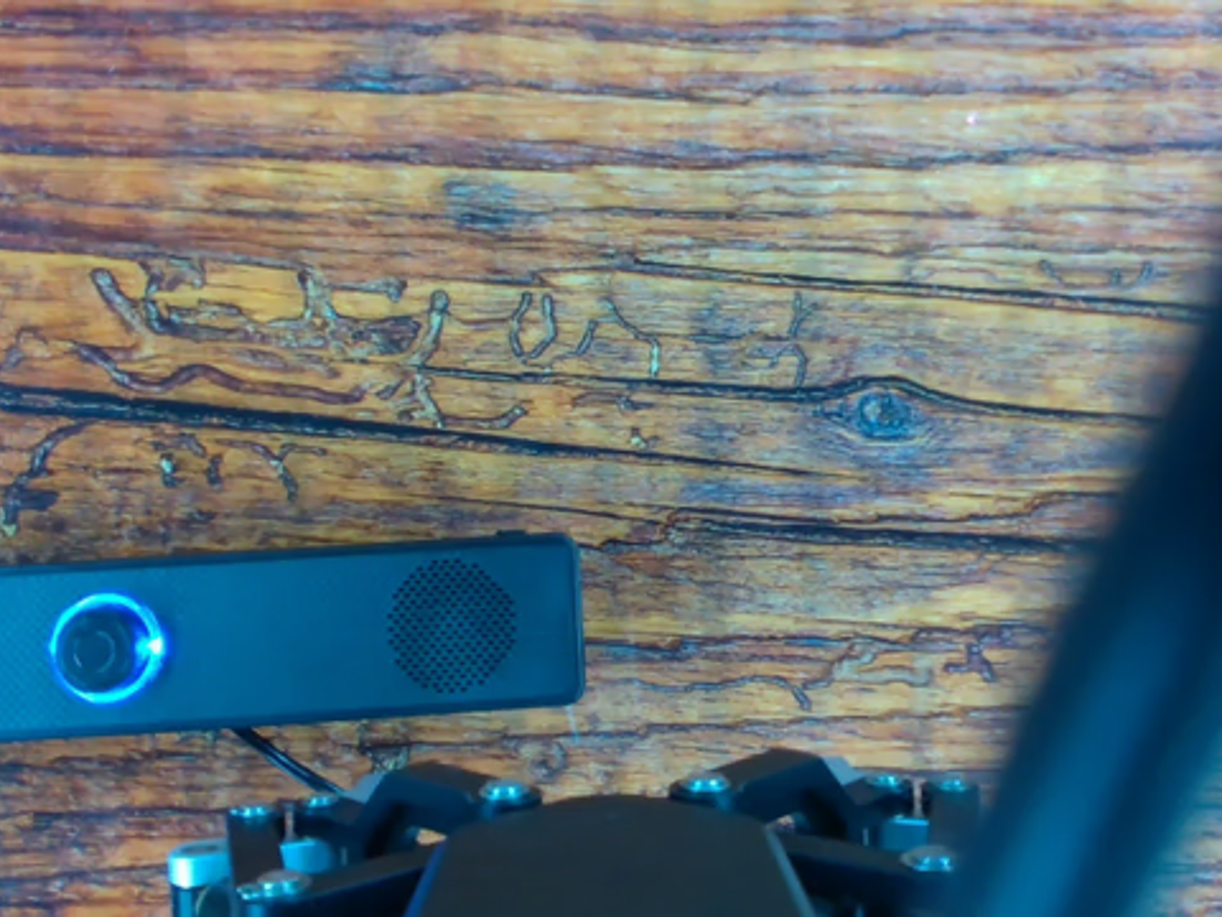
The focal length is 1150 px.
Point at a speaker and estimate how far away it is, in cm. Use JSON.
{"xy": [215, 640], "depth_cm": 38.9}
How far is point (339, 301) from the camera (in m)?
0.445
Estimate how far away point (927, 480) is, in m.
0.449
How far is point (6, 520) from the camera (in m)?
0.444
